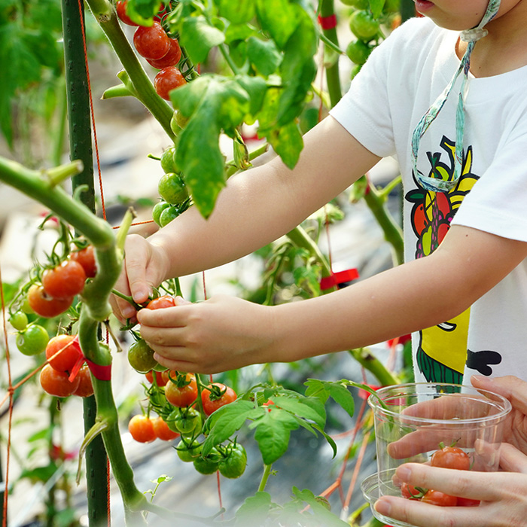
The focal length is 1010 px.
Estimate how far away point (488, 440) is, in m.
0.754
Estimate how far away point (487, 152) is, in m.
0.855
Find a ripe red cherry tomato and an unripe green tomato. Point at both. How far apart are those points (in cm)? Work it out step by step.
Ripe red cherry tomato: at (46, 303), depth ≈ 62.3 cm
Unripe green tomato: at (233, 462), depth ≈ 79.3 cm
Gap in the image plane ≈ 17.3 cm
Depth gap = 79.3 - 62.3 = 17.0 cm
Total distance = √(gap in the image plane² + depth gap²) = √(17.3² + 17.0²) = 24.3 cm
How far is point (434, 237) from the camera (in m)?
0.924
